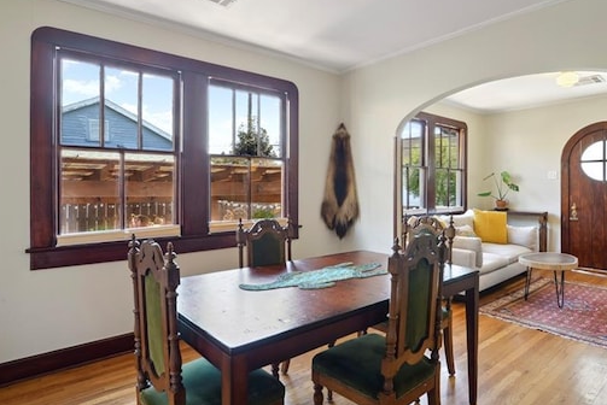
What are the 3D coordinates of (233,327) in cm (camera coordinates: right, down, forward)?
(-28, 50, 154)

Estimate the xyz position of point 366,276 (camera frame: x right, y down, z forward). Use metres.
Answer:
(0.39, 0.45, 2.30)

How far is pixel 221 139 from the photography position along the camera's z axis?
11.8 feet

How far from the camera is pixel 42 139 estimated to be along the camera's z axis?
2739 millimetres

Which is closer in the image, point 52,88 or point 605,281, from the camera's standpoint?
point 52,88

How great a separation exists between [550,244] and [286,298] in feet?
18.6

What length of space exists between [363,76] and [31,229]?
3.39 meters

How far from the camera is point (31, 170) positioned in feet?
8.91

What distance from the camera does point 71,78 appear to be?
287 centimetres

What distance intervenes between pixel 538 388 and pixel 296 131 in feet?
10.0

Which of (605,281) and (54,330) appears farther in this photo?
(605,281)

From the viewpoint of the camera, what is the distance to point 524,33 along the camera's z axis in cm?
276

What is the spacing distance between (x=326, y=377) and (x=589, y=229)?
5.55m

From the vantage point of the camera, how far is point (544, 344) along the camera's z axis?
3035mm

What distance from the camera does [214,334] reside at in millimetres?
1467

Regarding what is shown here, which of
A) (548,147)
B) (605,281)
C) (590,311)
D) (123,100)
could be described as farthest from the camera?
(548,147)

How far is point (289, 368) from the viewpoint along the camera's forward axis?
279 centimetres

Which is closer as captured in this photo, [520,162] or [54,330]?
[54,330]

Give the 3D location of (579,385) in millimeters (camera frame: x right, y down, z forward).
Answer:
(1845, 1216, 2423)

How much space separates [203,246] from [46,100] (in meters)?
1.64

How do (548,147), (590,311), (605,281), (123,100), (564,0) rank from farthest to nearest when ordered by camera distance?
(548,147) > (605,281) > (590,311) > (123,100) > (564,0)

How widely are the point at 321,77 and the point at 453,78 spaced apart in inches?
61.5

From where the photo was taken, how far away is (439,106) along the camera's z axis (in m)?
5.64
